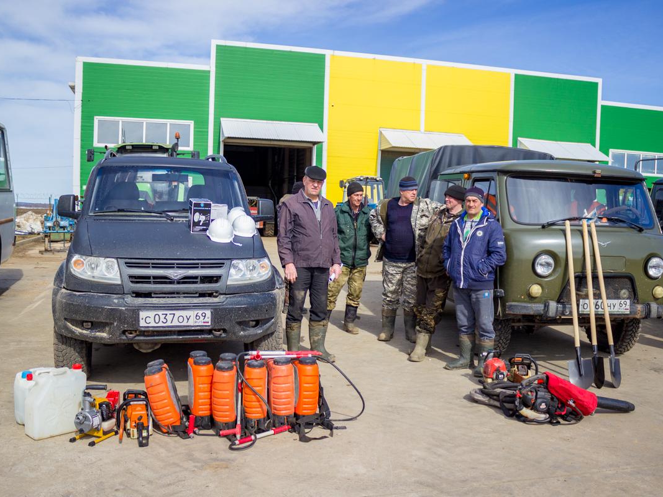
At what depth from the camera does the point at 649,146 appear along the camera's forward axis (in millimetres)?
27389

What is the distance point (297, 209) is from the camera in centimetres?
603

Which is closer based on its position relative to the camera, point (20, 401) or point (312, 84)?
point (20, 401)

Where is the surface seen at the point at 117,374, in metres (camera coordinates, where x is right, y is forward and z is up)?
(-1.89, 5.65, -1.11)

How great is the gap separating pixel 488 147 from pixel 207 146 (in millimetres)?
14225

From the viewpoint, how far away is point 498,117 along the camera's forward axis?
25.8m

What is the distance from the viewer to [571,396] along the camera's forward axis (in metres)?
4.71

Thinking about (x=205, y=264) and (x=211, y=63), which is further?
(x=211, y=63)

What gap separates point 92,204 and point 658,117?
90.7 feet

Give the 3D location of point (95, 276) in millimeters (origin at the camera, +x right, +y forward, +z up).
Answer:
(-1855, 5017, -217)

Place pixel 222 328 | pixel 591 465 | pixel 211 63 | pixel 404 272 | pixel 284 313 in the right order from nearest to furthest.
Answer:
pixel 591 465, pixel 222 328, pixel 404 272, pixel 284 313, pixel 211 63

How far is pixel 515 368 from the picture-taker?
531 centimetres

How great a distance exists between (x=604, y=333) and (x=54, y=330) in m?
5.60

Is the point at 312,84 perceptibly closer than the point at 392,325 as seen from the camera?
No

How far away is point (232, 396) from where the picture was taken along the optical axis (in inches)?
168

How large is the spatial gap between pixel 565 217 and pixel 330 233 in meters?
2.35

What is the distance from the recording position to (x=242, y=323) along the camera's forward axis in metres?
5.17

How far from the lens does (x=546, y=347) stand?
731 cm

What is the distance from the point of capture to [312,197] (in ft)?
20.0

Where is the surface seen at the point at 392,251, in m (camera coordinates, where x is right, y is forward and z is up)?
(0.70, 7.33, -0.04)

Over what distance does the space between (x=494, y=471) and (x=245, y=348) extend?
8.77 ft

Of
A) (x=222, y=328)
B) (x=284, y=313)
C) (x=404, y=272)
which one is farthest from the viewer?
(x=284, y=313)

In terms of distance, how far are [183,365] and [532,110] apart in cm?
2325
